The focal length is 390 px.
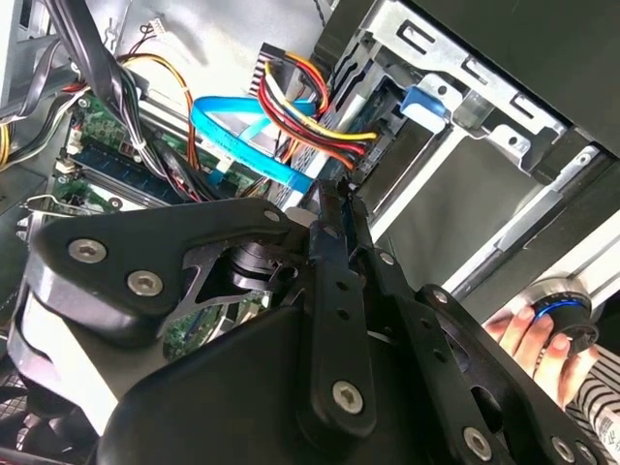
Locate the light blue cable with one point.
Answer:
(242, 135)

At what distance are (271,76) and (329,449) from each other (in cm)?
13.4

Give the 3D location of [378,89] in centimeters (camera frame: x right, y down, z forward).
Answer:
(2.8, -5.6, 15.3)

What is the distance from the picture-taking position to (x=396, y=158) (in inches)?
6.19

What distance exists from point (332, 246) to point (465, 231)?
0.428 ft

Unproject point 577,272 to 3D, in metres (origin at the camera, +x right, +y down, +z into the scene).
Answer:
(0.274, 0.043, 0.387)

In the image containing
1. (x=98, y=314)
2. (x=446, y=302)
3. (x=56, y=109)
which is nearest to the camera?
(x=98, y=314)

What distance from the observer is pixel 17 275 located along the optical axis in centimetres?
36.1

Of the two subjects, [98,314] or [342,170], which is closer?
[98,314]

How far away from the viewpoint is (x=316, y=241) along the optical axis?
11.1 centimetres

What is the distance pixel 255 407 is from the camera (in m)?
0.061

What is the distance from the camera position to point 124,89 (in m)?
0.210

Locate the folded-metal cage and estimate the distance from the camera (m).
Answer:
(465,121), 0.151 m

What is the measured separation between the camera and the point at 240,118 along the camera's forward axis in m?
0.299

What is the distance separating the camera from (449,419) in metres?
0.067

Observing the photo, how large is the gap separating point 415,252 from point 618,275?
282 millimetres

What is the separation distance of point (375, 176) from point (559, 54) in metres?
0.074

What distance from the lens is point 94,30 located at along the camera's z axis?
0.159 meters

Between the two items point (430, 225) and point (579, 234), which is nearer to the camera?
point (579, 234)
